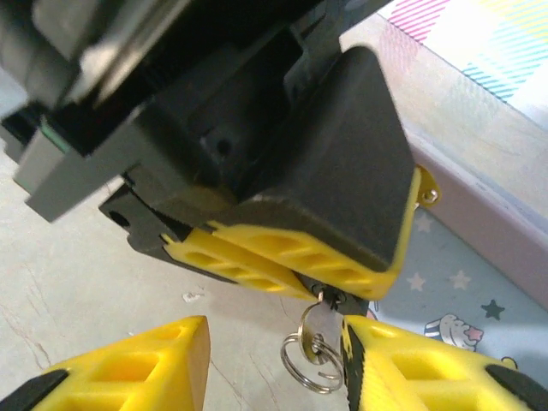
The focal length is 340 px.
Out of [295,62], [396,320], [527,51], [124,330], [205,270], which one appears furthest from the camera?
[527,51]

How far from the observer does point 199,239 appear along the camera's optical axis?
0.270 feet

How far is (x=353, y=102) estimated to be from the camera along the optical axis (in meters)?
0.071

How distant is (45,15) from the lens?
4.3 centimetres

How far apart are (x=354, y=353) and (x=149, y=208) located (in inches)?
2.30

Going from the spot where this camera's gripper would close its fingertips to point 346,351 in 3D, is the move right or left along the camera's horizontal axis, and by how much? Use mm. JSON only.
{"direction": "right", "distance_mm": 19}

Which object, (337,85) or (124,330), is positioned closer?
(337,85)

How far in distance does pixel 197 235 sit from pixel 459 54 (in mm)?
630

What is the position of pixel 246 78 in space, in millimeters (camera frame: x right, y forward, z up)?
(-4, 61, 23)

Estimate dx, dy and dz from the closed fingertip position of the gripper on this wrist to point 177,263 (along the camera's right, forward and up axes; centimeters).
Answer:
(-2.9, 0.7, 1.8)

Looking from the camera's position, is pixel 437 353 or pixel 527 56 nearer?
pixel 437 353

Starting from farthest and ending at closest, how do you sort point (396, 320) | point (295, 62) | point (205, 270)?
point (396, 320)
point (205, 270)
point (295, 62)

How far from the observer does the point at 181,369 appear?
0.222ft

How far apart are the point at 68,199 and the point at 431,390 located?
78mm

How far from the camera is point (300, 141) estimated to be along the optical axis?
0.061 meters

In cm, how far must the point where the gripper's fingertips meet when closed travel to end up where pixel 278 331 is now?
9.9

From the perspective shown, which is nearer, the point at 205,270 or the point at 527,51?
the point at 205,270

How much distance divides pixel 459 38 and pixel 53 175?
2.144 feet

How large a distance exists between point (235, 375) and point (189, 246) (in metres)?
0.112

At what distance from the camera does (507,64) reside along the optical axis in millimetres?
506

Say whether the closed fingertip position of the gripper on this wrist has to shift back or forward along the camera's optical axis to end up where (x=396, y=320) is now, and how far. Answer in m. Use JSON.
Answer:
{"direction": "forward", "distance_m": 0.041}

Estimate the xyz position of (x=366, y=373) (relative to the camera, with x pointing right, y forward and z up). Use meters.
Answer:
(0.020, 0.070, -0.035)

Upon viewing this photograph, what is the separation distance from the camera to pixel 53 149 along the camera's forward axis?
56 millimetres

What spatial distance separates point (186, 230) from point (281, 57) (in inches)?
1.73

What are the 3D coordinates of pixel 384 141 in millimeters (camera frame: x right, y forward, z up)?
(26, 77, 15)

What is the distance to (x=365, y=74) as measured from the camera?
77 millimetres

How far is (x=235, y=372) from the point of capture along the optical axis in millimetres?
167
